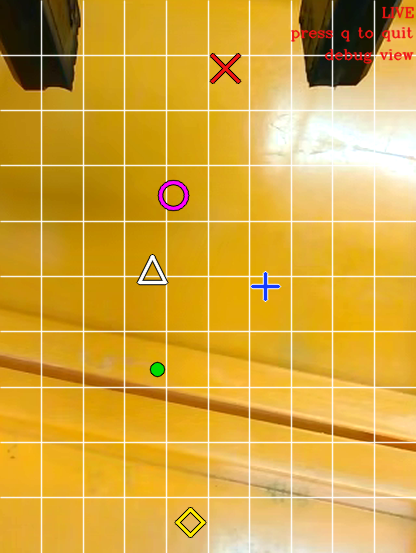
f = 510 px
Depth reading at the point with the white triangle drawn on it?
24.3 centimeters.
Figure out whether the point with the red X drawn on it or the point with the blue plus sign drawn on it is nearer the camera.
The point with the blue plus sign drawn on it.
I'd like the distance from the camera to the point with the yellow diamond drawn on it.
20.2 centimeters.
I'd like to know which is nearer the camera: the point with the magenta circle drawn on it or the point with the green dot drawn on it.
The point with the green dot drawn on it.
